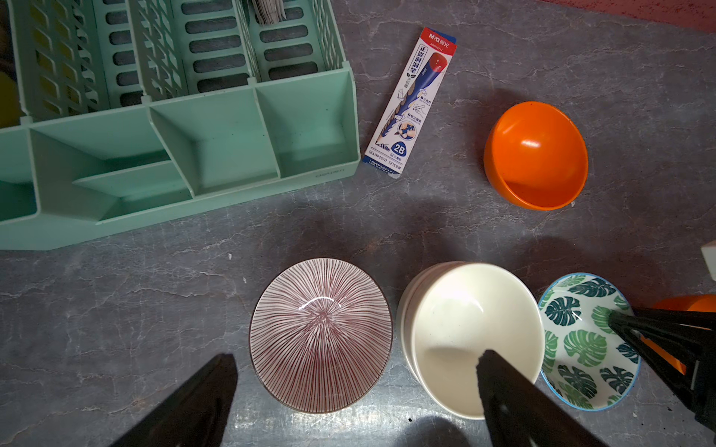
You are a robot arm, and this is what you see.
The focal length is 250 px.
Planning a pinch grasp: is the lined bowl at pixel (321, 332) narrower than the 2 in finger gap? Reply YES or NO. NO
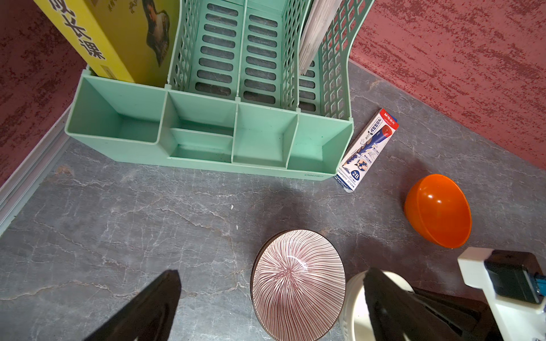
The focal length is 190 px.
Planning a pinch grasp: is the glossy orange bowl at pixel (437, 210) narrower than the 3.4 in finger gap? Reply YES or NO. NO
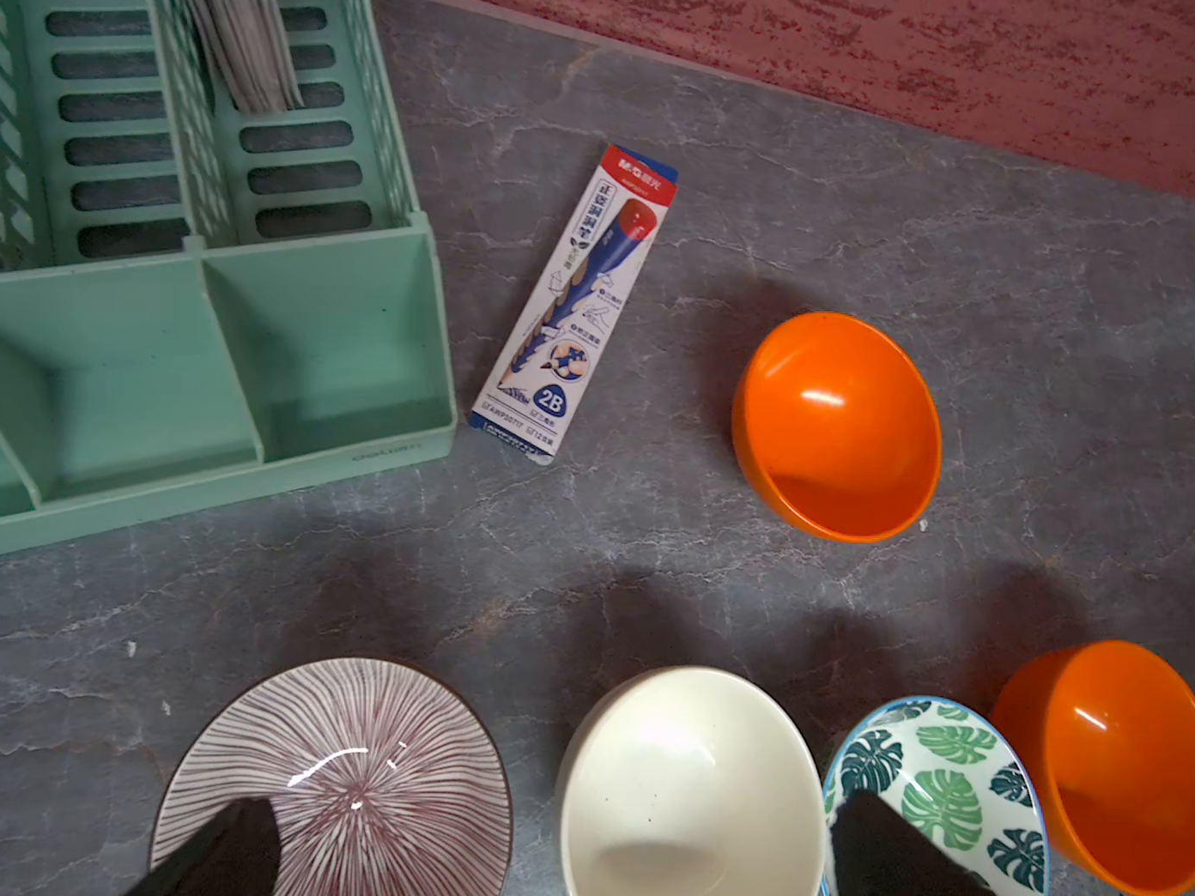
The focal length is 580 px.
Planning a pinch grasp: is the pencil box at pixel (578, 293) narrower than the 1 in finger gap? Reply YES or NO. NO
